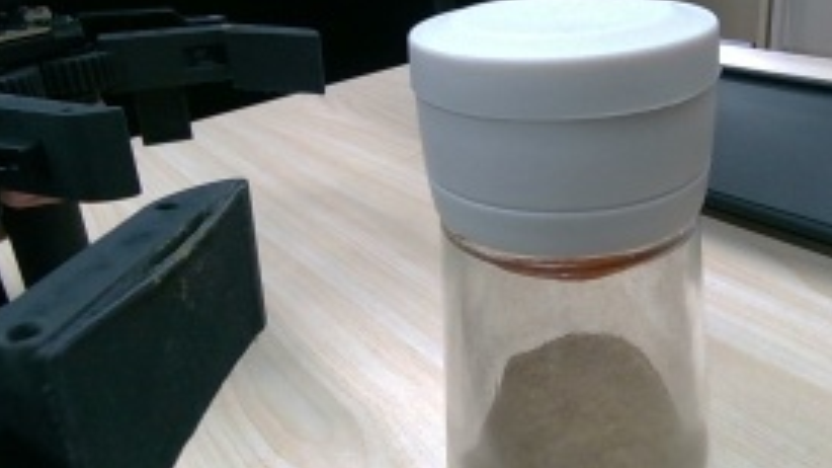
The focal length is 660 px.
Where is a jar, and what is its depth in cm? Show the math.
Pixel: (572, 293)
Edges: (441, 256), (699, 256)
Size in pixels = 699 - 441 = 258 px
Actual size ≈ 4.8 cm
Distance from the camera = focal length × actual size / size in pixels = 660 × 4.8 / 258 = 12.3 cm
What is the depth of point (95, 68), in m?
0.238
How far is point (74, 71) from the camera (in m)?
0.233
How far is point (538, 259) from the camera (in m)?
0.112
